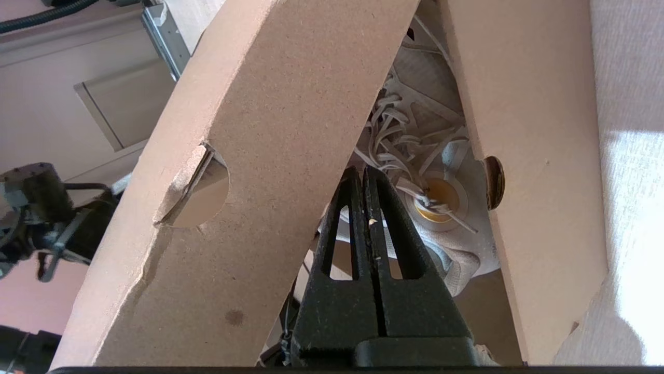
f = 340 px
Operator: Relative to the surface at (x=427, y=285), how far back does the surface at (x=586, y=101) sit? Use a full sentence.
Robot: The depth of the surface at (x=586, y=101) exceeds that of the surface at (x=427, y=285) by 13 cm.
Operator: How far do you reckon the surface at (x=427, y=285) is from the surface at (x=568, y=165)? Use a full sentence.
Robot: The Euclidean distance from the surface at (x=427, y=285) to the surface at (x=568, y=165) measures 17 cm.
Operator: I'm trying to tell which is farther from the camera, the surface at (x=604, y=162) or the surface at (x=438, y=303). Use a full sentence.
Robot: Of the surface at (x=604, y=162) and the surface at (x=438, y=303), the one sitting further away is the surface at (x=604, y=162).
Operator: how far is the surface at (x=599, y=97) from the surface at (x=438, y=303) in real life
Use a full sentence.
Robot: In the real scene, the surface at (x=438, y=303) and the surface at (x=599, y=97) are separated by 22 cm, point to point.
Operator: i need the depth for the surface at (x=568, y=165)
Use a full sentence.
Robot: The distance between the camera and the surface at (x=568, y=165) comes out to 20 cm.
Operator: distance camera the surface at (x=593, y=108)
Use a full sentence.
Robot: Along the camera's viewing axis, the surface at (x=593, y=108) is 21 cm out.
